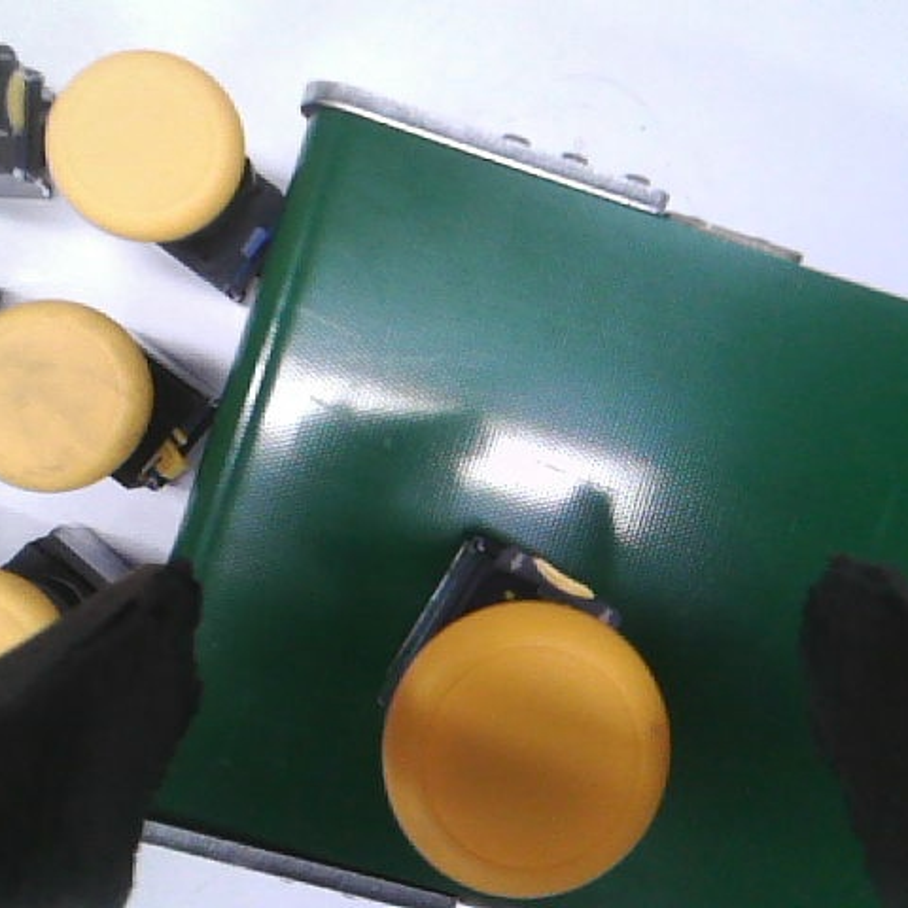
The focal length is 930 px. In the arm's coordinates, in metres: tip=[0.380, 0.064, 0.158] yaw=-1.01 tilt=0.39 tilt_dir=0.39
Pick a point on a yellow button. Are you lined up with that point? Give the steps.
Yellow button: at (526, 748)
Spot straight below the gripper: (491, 641)
Gap right in the picture ≈ 0.005 m
Gap up in the picture ≈ -0.014 m
Picture right, in the arm's axes = (cos(yaw), sin(yaw)) = (cos(-1.01), sin(-1.01)) = (0.532, -0.847)
Picture up, in the arm's axes = (-sin(yaw), cos(yaw)) = (0.847, 0.532)
Move = gap right × picture right + gap up × picture up = 0.005 × (0.532, -0.847) + (-0.014) × (0.847, 0.532) = (-0.009, -0.012) m
Target = tip + move = (0.380, 0.064) + (-0.009, -0.012) = (0.371, 0.052) m
Length of the move = √((-0.009)² + (-0.012)²) = 0.015 m
Lined up (within 0.02 m)? 0.015 < 0.02, so yes
